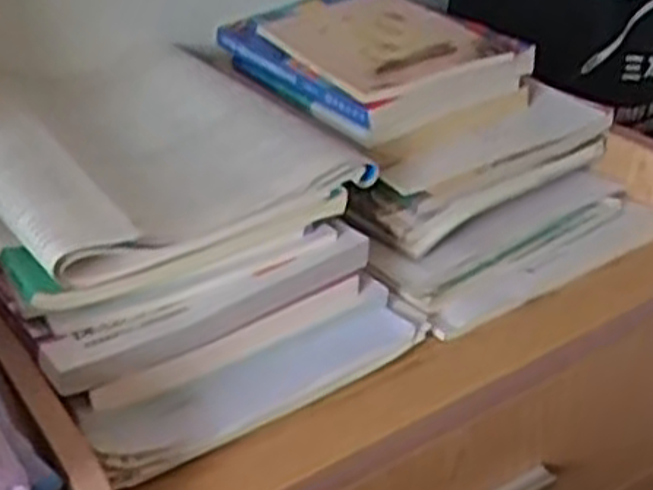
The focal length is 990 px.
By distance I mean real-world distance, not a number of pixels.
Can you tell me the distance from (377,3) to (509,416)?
0.31 metres

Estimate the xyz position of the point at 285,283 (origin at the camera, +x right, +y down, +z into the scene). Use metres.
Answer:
(-0.025, 0.023, 0.611)

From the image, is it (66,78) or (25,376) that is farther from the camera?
(66,78)

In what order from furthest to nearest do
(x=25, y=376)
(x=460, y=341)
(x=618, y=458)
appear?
(x=618, y=458) > (x=460, y=341) > (x=25, y=376)

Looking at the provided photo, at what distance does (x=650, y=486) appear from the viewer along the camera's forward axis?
768 mm

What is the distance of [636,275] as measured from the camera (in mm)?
692

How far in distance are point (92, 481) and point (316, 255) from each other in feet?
0.67

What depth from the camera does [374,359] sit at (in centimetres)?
62.2

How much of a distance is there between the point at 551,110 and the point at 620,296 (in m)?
0.14

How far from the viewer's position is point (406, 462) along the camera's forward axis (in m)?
0.60

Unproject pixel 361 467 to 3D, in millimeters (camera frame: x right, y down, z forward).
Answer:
(21, 130, 582)

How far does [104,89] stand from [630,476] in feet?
1.56

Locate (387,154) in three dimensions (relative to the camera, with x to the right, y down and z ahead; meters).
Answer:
(0.043, -0.063, 0.695)

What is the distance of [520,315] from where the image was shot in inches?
26.36

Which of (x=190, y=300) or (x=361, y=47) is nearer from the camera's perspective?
(x=190, y=300)

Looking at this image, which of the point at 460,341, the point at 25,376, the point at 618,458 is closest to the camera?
the point at 25,376

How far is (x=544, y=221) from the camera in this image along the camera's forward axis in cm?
69.1

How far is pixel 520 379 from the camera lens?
0.62 metres

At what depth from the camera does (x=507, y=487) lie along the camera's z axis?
2.151ft

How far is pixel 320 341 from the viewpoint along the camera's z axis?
2.003 feet

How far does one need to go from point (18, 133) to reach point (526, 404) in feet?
1.22

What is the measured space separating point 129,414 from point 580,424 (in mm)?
306

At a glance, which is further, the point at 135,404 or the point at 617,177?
the point at 617,177
